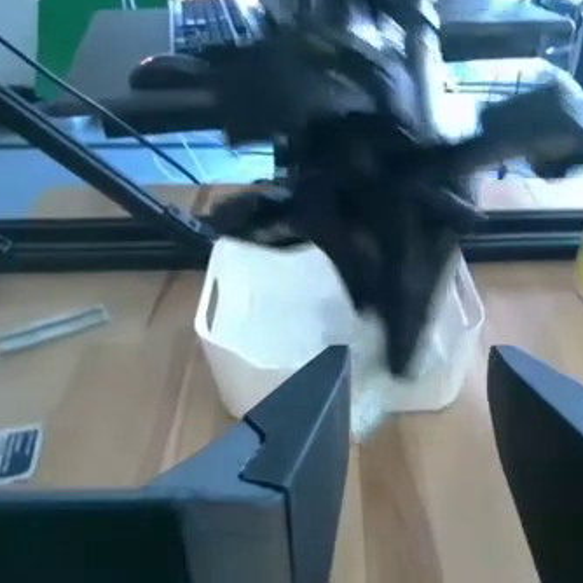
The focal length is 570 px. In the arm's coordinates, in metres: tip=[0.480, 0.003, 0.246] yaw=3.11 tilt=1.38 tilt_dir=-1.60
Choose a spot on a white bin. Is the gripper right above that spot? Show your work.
White bin: pixel (276, 313)
Going straight down, the gripper lands: below the picture
Offset right in the picture: about -0.097 m
Offset up in the picture: about 0.324 m
Picture right, in the arm's axes = (cos(yaw), sin(yaw)) = (cos(3.11), sin(3.11)) = (-1.000, 0.032)
Picture up, in the arm's axes = (-sin(yaw), cos(yaw)) = (-0.032, -1.000)
Move = offset right * picture right + offset up * picture up = -0.097 * (-1.000, 0.032) + 0.324 * (-0.032, -1.000) = (0.087, -0.327) m
Target = tip + move = (0.480, 0.003) + (0.087, -0.327) = (0.567, -0.324) m
Distance to move = sqrt(0.087^2 + (-0.327)^2) = 0.338 m
Lined up (within 0.02 m)? 0.338 >= 0.02, so no
